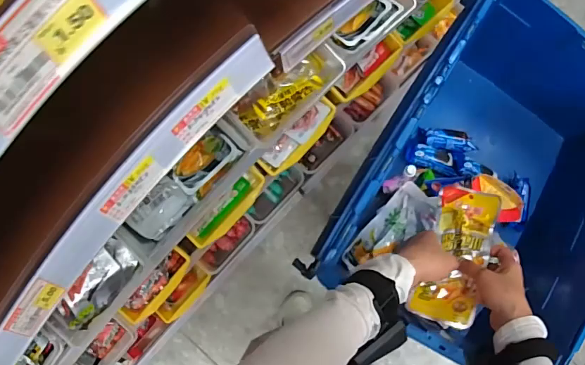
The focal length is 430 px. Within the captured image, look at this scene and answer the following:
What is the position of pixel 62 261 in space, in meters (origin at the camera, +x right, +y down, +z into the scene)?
(-0.201, 0.065, 0.333)

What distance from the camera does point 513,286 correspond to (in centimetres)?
44.3

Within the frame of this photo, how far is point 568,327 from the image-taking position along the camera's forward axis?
63.3cm

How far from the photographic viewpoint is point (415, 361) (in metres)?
1.190

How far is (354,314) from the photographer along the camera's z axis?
348 mm

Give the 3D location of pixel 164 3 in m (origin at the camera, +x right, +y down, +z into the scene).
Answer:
(-0.126, -0.171, 0.377)

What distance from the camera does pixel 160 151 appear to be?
13.90 inches

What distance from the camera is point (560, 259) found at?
725 millimetres

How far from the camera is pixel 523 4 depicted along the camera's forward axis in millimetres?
620

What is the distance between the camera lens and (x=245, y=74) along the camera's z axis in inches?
14.33

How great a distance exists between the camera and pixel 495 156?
2.724ft
